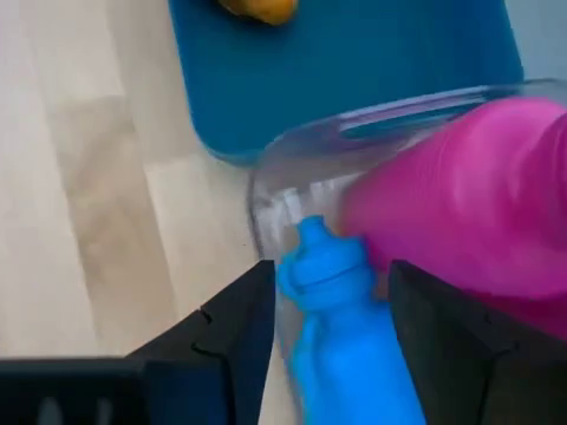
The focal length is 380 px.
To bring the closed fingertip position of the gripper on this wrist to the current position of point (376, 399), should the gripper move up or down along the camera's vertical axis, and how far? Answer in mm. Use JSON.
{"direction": "down", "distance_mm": 70}

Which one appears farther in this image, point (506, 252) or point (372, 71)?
point (372, 71)

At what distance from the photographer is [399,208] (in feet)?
0.542

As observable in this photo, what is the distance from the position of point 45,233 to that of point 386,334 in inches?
7.93

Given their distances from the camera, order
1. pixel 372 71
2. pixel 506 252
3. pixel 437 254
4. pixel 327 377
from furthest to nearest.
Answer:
pixel 372 71, pixel 327 377, pixel 437 254, pixel 506 252

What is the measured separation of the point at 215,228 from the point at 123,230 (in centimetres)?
5.4

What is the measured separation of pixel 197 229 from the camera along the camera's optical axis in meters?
0.242

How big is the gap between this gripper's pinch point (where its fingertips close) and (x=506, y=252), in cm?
6.0

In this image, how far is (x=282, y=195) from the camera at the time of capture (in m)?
0.236

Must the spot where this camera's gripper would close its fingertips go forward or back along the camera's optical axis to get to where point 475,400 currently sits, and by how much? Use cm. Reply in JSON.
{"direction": "back", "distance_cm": 4.5}

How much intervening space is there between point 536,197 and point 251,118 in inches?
7.05

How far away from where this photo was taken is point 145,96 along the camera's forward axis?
24.7 centimetres

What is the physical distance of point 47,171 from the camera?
235 millimetres

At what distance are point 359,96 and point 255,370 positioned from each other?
8.68 inches

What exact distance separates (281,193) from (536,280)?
0.477ft

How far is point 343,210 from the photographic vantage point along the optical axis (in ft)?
0.762

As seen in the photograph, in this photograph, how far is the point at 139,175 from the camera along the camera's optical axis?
0.791ft

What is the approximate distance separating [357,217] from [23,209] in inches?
7.67

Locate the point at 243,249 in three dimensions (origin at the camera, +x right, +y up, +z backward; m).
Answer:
(-0.025, -0.023, -0.243)

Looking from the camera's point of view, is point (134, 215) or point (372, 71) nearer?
point (134, 215)

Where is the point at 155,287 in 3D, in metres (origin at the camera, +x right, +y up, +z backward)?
(-0.077, -0.045, -0.235)

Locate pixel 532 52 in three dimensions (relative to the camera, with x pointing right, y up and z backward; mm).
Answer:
(186, 120, -276)

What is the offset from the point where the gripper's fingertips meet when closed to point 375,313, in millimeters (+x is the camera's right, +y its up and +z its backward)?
(31, -33, -84)

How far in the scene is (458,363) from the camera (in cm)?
6.9

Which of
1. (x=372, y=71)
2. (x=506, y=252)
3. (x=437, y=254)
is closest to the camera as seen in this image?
(x=506, y=252)

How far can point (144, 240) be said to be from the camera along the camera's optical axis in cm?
23.7
